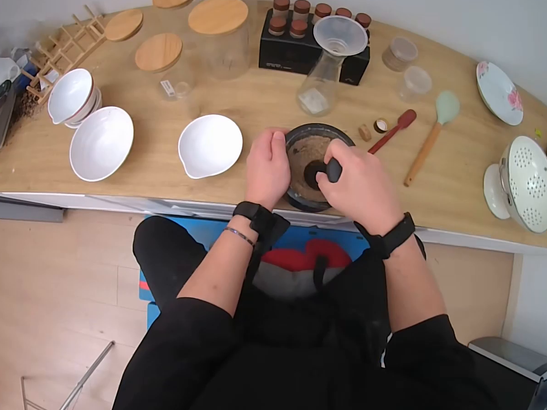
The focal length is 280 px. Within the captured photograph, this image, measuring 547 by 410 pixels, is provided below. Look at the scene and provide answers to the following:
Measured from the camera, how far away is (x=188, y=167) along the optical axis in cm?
46.5

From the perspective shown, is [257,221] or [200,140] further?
[200,140]

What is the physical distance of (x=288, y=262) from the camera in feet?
2.103

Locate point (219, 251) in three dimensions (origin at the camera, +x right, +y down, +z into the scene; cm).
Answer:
(-7.2, 6.0, 36.1)

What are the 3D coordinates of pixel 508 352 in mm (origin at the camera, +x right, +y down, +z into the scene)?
(1568, 912, 1158)

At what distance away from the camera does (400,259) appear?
312 mm

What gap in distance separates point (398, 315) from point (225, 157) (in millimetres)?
364

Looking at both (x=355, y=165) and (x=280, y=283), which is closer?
(x=355, y=165)

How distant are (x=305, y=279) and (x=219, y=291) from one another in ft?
0.967

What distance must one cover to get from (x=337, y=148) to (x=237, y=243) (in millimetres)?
178

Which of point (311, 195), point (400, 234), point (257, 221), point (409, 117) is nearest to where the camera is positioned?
point (400, 234)

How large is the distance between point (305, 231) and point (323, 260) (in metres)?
0.460

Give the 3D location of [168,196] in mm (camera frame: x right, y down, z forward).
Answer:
(-197, -19, 504)

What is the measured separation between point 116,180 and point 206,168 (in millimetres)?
206

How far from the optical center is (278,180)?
1.279ft

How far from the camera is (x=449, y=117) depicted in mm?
553

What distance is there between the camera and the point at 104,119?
45.4cm

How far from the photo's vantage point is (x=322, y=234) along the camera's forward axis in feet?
3.622

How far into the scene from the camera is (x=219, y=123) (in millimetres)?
473

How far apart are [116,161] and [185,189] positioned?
0.145 metres

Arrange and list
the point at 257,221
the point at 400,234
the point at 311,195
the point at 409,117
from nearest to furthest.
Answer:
the point at 400,234, the point at 257,221, the point at 311,195, the point at 409,117

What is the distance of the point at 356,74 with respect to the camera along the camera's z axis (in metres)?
0.518
